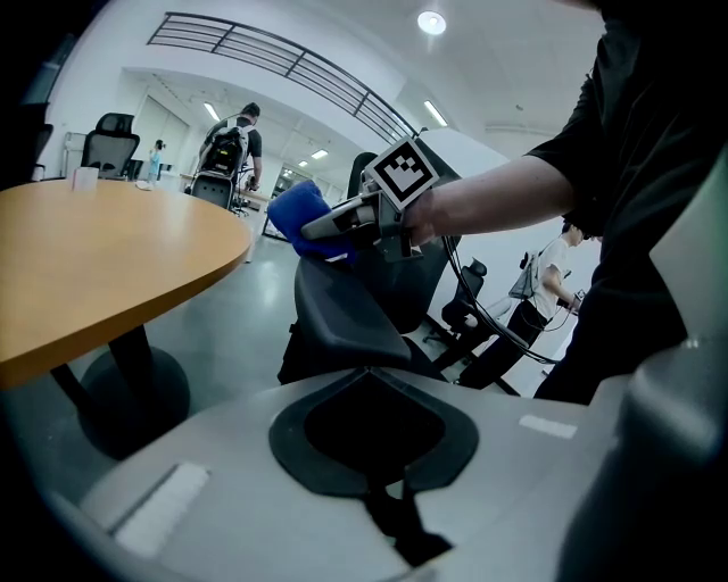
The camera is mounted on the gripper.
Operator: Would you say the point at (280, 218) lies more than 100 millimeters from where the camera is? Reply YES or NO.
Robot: YES
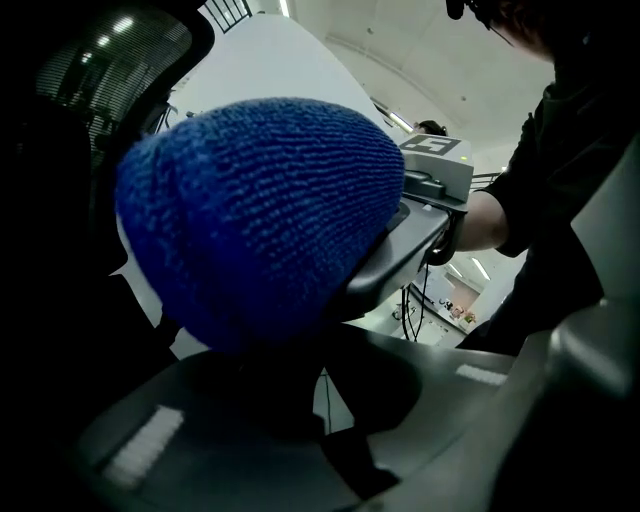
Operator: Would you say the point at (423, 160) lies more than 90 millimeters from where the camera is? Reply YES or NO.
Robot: YES
